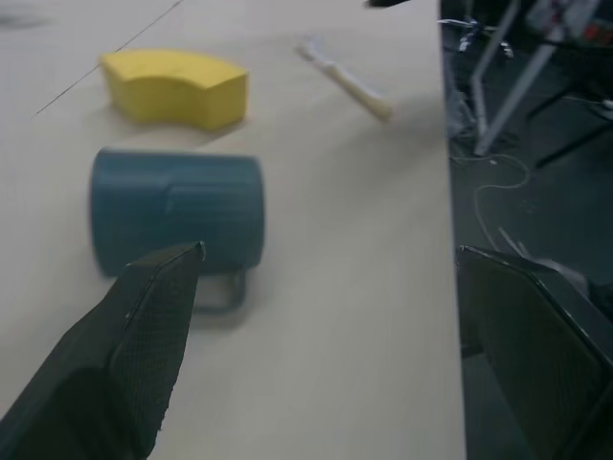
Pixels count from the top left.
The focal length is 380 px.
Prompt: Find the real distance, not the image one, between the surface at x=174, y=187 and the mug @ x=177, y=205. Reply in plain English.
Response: The real-world distance between the surface at x=174, y=187 and the mug @ x=177, y=205 is approximately 10 millimetres.

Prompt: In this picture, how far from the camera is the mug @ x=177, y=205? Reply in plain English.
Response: From where the picture was taken, the mug @ x=177, y=205 is about 190 millimetres away.

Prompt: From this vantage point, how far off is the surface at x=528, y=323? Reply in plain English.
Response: The camera sees the surface at x=528, y=323 at a depth of 71 millimetres.

